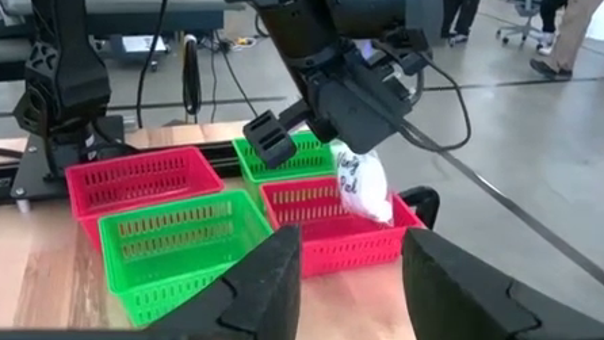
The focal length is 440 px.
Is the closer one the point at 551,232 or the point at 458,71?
the point at 551,232

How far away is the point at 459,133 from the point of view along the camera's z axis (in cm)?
303.5

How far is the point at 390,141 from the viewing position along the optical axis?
2853mm

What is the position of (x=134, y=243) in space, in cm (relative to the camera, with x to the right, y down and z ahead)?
(-17.1, 7.5, 45.4)

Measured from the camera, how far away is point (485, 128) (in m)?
3.18

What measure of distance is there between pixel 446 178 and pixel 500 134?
892 millimetres

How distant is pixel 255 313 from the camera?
6.3 cm

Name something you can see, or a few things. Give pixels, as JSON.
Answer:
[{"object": "bin", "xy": [337, 235]}]

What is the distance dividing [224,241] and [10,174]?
303 millimetres

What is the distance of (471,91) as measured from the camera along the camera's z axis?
3.82 m

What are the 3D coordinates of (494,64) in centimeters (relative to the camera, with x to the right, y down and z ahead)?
(207.5, -113.6, 465.5)

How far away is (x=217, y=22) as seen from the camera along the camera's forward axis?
1022mm

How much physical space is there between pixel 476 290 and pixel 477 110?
3683 mm

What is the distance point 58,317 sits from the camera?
1.303ft

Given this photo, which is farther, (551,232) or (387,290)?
(551,232)

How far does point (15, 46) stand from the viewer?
2.721 feet

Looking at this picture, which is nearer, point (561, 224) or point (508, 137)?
point (561, 224)

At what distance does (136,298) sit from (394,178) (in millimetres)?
2187
